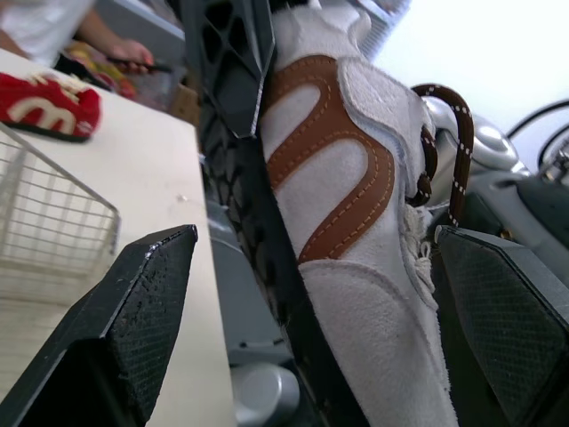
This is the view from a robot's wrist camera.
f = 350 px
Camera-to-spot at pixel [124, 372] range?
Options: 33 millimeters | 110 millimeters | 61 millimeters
61 millimeters
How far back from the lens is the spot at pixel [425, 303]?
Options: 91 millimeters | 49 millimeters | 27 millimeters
91 millimeters
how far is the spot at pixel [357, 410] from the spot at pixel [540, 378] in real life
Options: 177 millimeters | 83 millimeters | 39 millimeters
39 millimeters
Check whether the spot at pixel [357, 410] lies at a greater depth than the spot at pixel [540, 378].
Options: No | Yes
Yes
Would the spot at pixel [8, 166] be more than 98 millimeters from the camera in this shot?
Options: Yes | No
Yes
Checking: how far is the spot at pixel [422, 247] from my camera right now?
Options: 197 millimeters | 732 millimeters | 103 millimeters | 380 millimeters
103 millimeters
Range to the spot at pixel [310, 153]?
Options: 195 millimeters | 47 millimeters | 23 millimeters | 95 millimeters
95 millimeters
